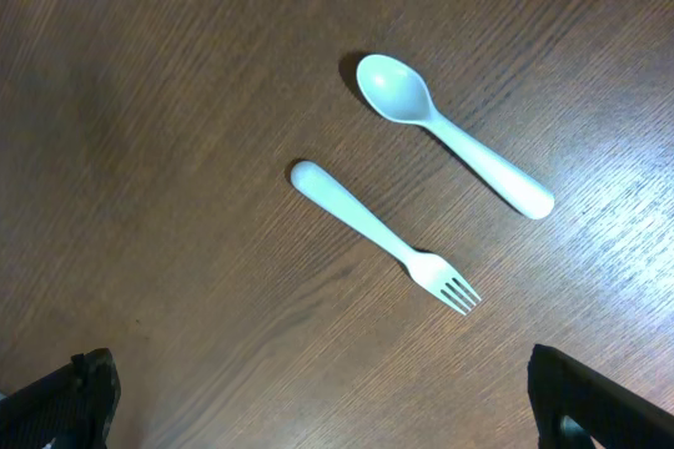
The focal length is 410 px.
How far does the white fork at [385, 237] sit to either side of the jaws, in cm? I'd say 5.1 cm right.
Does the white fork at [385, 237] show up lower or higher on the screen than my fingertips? The white fork at [385, 237] is higher in the shot.
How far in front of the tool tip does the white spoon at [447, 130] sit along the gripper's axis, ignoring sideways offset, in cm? Around 19.2 cm to go.
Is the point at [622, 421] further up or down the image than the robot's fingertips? The point at [622, 421] is further down in the image.
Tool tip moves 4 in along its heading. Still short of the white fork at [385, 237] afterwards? yes
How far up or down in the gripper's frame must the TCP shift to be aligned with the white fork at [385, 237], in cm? The gripper should go 5.9 cm down.
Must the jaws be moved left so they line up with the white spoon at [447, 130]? no
